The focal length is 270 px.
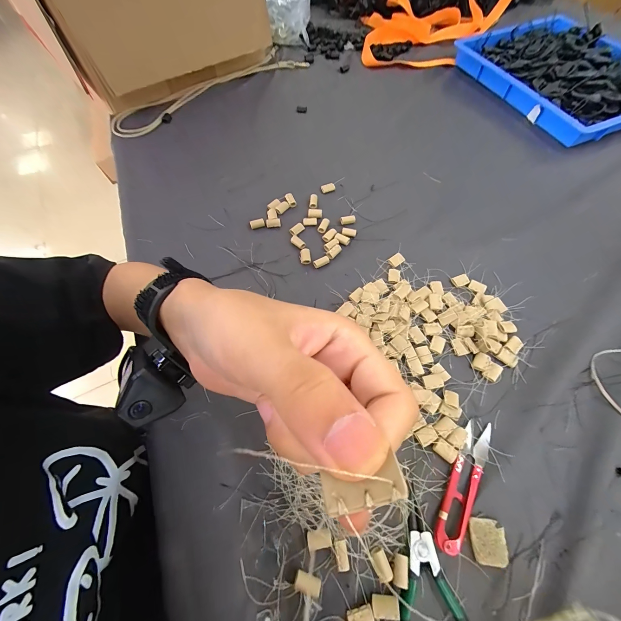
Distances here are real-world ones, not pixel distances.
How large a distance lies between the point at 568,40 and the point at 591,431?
73.7 centimetres

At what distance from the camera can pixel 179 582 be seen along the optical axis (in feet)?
0.710

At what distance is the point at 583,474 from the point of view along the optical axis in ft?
0.824

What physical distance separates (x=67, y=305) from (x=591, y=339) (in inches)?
20.93

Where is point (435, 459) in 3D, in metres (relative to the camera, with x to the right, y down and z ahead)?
(0.120, 0.144, 0.259)

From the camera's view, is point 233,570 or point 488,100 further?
point 488,100

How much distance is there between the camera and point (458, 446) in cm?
25.8

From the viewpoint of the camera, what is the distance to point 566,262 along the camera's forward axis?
349 mm

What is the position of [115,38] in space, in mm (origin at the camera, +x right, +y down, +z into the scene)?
(-330, -459, 452)

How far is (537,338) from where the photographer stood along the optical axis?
1.032 feet

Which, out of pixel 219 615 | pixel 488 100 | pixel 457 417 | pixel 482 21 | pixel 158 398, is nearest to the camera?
pixel 158 398

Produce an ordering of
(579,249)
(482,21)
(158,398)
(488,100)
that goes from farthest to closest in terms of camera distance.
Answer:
(482,21), (488,100), (579,249), (158,398)

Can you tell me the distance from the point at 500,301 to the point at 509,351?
0.205 feet

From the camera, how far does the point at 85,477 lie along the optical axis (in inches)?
9.84

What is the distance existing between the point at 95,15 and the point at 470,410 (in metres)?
0.766

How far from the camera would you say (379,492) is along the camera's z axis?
62mm

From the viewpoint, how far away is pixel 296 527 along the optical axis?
236mm

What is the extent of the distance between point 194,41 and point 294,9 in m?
0.500

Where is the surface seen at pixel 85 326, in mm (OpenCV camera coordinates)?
(-195, 13, 232)

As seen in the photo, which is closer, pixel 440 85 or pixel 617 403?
pixel 617 403

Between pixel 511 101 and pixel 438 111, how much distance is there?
13.9 centimetres

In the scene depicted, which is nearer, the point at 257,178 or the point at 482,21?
the point at 257,178

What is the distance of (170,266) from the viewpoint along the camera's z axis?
0.174m
